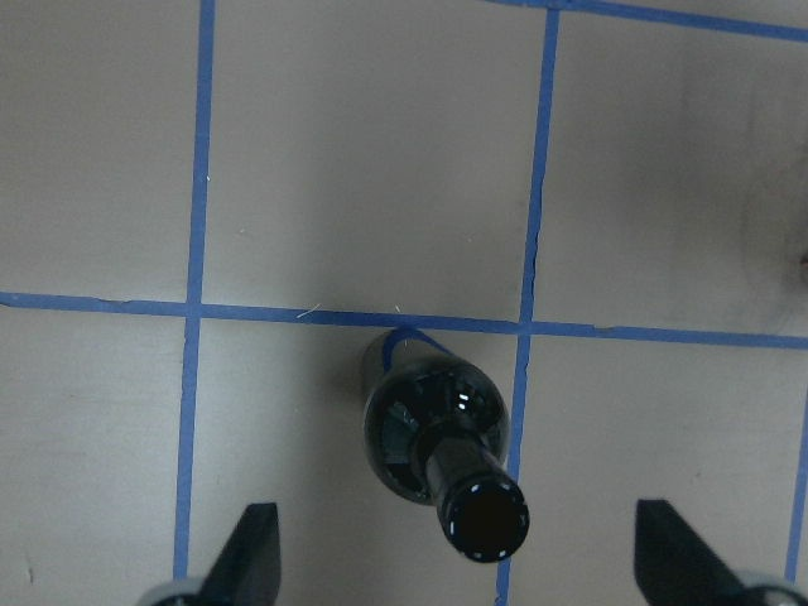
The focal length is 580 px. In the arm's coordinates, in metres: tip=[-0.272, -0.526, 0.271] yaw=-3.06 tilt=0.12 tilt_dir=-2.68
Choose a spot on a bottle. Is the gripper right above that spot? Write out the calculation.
Bottle: pixel (436, 417)
Going straight down, the gripper lands at: (412, 423)
Error right in the picture ~ 0.010 m
Error up in the picture ~ 0.003 m
Picture right, in the arm's axes = (cos(yaw), sin(yaw)) = (cos(-3.06), sin(-3.06)) = (-0.997, -0.082)
Picture up, in the arm's axes = (-sin(yaw), cos(yaw)) = (0.082, -0.997)
Move = error right * picture right + error up * picture up = 0.010 * (-0.997, -0.082) + 0.003 * (0.082, -0.997) = (-0.010, -0.004) m
Goal = tip + move = (-0.272, -0.526) + (-0.010, -0.004) = (-0.282, -0.530) m
Distance to move = sqrt((-0.010)**2 + (-0.004)**2) = 0.011 m
Lined up (within 0.02 m)? 0.011 < 0.02, so yes
